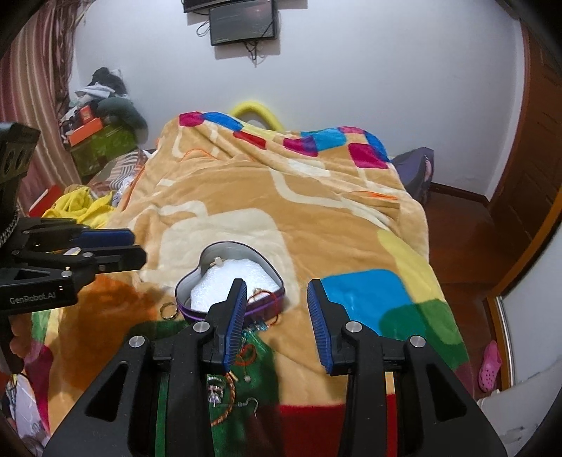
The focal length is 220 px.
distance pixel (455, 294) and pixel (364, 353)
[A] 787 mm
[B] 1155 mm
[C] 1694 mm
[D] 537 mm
B
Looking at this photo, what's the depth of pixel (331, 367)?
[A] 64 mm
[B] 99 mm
A
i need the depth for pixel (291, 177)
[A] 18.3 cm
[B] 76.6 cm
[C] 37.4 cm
C
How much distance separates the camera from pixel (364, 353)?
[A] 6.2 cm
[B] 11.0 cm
A
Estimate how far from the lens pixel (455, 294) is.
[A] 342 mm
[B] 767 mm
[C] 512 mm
B
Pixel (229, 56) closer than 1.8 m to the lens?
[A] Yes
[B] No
A
